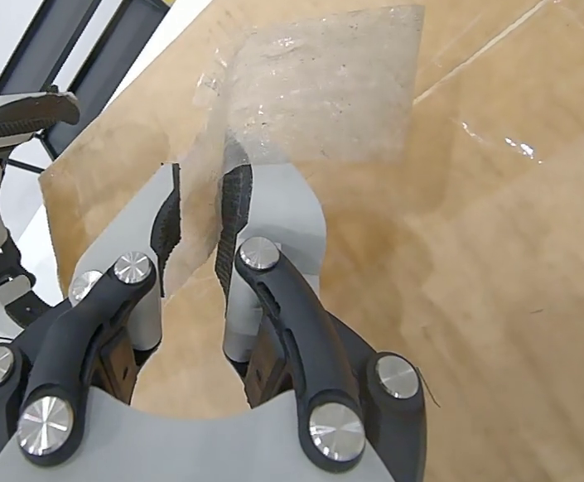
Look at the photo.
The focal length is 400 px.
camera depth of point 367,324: 13.9cm.
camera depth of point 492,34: 12.4cm.
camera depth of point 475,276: 12.6cm.
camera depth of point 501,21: 12.3cm.
